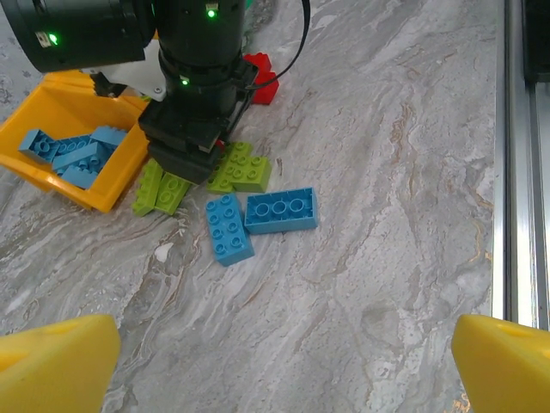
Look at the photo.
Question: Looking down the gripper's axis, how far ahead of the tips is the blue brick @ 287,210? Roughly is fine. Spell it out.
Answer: twenty centimetres

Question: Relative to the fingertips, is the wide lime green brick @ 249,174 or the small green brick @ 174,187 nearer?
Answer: the wide lime green brick

